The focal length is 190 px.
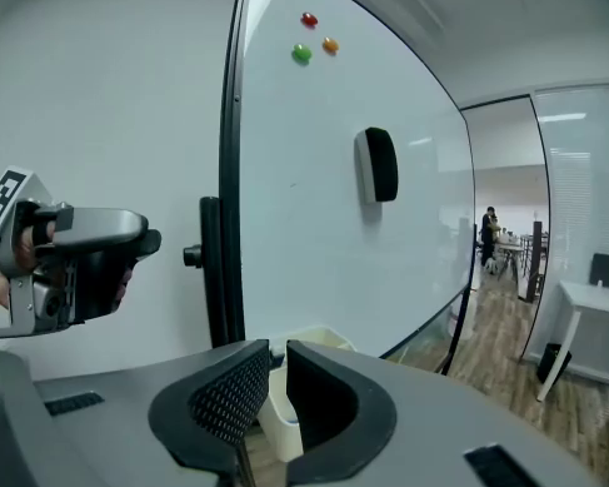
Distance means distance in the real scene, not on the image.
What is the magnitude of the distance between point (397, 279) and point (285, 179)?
30.2 cm

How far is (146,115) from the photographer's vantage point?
51.7cm

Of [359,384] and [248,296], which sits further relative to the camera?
[248,296]

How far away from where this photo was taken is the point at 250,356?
8.6cm

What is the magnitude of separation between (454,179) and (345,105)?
22.11 inches

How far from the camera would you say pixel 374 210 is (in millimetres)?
304

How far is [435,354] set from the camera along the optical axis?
141.3 cm

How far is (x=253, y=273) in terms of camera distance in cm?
19.6

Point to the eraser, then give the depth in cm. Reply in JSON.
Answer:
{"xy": [380, 163], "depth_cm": 26.3}

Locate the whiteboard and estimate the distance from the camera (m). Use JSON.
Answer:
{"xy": [310, 214], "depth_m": 0.232}

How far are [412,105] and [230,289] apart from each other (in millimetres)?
548

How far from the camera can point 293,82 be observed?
200mm

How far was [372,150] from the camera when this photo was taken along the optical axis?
259 mm

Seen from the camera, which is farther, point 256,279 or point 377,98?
point 377,98

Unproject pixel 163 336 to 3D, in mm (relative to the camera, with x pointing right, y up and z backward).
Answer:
(-573, -385, -607)

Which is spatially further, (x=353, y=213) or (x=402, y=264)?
(x=402, y=264)

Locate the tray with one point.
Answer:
(315, 338)

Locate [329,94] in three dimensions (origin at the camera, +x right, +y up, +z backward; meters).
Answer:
(0.040, 0.214, -0.234)

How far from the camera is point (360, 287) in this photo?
0.302 meters

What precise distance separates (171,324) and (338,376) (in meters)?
0.835
